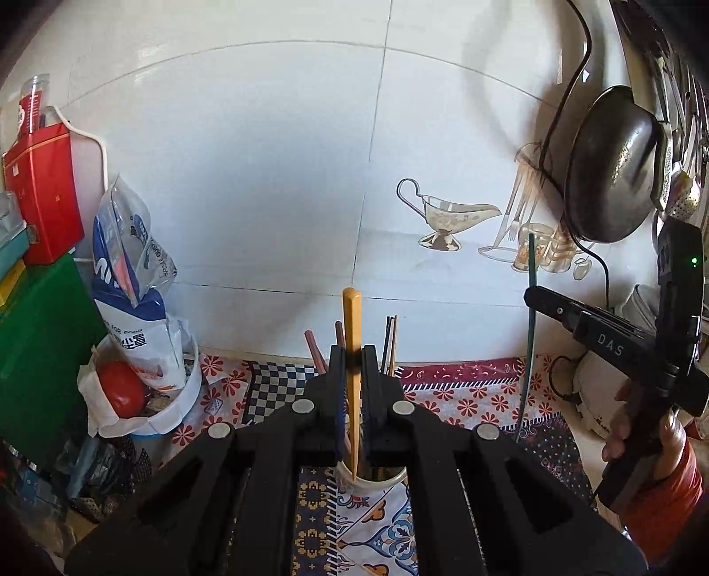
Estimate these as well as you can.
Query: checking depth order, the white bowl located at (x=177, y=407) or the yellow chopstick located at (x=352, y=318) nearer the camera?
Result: The yellow chopstick.
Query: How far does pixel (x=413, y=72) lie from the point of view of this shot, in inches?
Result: 7.8 in.
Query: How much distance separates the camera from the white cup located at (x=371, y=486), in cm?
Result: 22.5 cm.
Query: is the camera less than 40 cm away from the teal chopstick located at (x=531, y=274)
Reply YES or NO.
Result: YES.
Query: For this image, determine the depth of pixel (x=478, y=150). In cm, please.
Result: 24.4 cm.
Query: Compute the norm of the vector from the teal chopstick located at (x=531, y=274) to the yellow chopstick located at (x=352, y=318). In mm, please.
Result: 198 mm.
